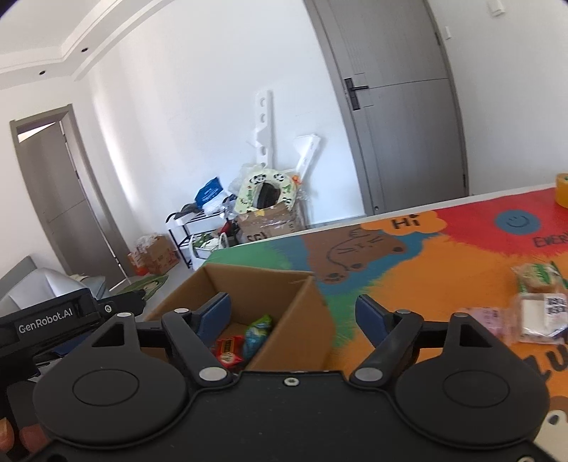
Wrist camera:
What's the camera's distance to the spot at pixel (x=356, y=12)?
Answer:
I'd estimate 1.280 m.
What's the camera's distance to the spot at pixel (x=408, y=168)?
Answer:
I'd estimate 1.735 m.
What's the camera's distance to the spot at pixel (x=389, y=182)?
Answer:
I'd estimate 1.810 m.
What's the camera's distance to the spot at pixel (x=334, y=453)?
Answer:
I'd estimate 0.034 m.
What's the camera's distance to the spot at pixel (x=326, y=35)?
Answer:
I'd estimate 1.408 m.
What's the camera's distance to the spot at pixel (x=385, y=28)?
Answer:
I'd estimate 1.299 m.
